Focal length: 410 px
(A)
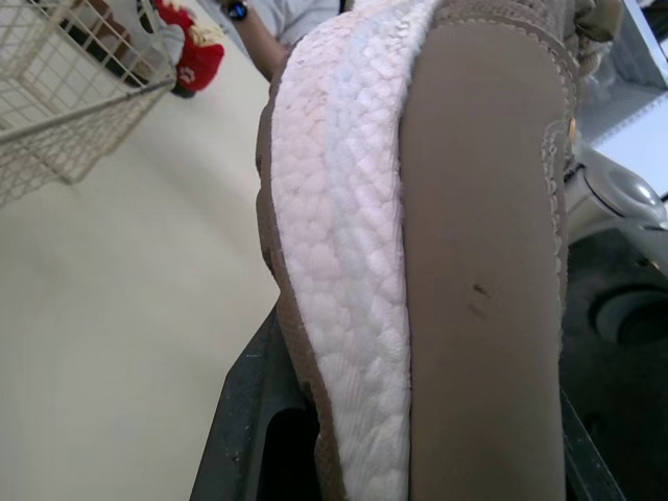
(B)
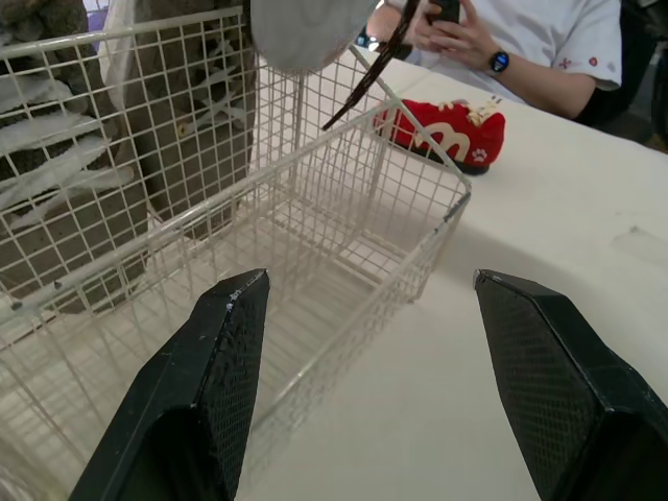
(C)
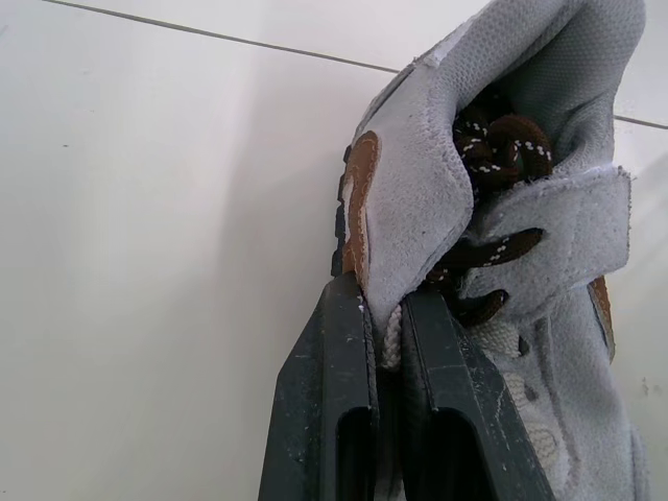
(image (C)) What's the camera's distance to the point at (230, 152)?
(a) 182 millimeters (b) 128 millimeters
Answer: (b) 128 millimeters
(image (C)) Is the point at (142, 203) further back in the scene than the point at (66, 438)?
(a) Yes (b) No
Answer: (a) Yes
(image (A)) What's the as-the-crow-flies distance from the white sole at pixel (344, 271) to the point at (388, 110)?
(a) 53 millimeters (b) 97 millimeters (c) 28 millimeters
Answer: (c) 28 millimeters
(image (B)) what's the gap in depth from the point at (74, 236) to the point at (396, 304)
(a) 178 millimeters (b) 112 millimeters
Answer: (b) 112 millimeters
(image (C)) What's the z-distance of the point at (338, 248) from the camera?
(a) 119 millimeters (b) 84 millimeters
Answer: (a) 119 millimeters
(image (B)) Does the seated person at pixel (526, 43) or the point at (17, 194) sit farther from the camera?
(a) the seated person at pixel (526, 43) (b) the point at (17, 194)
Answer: (a) the seated person at pixel (526, 43)
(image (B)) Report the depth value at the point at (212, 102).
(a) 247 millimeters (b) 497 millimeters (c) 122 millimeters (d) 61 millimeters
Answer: (a) 247 millimeters
